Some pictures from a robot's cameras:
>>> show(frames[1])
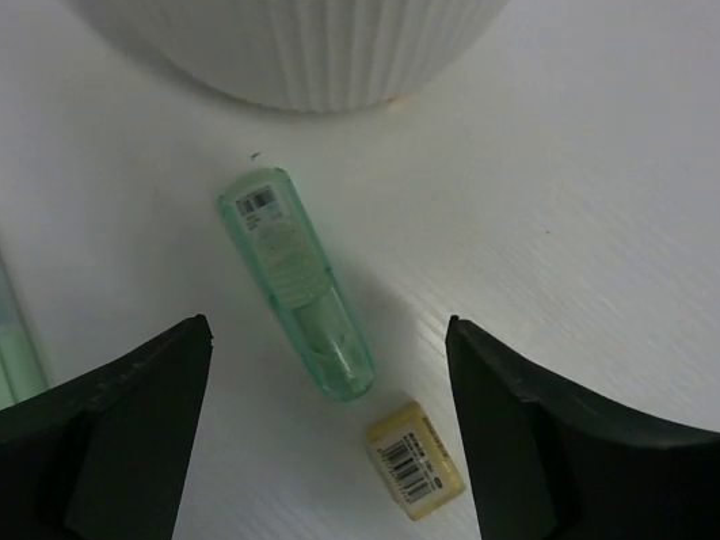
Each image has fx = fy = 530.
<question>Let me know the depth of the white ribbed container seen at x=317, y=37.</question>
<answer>0.124 m</answer>
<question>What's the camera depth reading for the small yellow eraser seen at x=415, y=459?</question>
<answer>0.182 m</answer>
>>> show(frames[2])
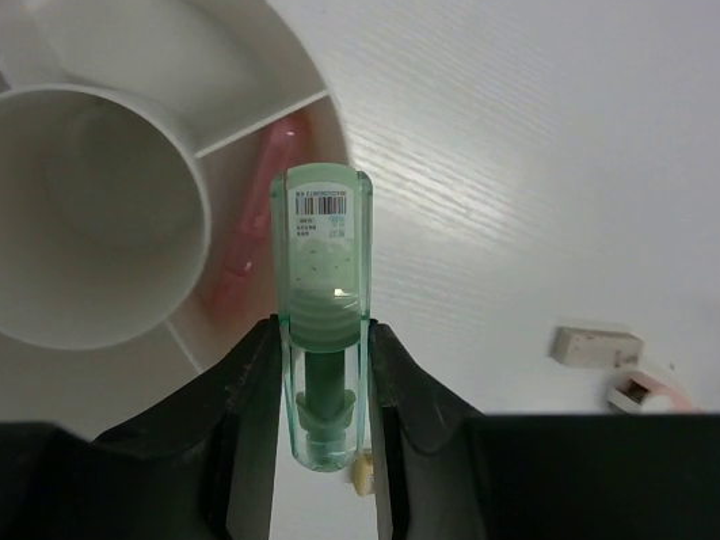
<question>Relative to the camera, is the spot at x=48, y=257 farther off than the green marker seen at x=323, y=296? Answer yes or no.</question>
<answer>yes</answer>
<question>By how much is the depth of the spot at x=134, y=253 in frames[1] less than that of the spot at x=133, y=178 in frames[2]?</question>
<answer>0.038 m</answer>
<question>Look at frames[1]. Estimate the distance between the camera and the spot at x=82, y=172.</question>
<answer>0.191 m</answer>
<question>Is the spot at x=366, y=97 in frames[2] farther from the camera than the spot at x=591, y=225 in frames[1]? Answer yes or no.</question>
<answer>yes</answer>
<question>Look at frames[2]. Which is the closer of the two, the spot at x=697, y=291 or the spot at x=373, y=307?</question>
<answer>the spot at x=373, y=307</answer>
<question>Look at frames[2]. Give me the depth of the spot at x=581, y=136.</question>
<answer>0.286 m</answer>
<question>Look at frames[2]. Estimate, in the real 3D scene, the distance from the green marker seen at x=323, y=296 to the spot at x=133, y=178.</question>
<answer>0.138 m</answer>
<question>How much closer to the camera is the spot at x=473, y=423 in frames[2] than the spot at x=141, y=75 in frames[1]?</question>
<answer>0.158 m</answer>
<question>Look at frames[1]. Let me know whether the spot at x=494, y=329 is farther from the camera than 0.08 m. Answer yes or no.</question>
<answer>yes</answer>
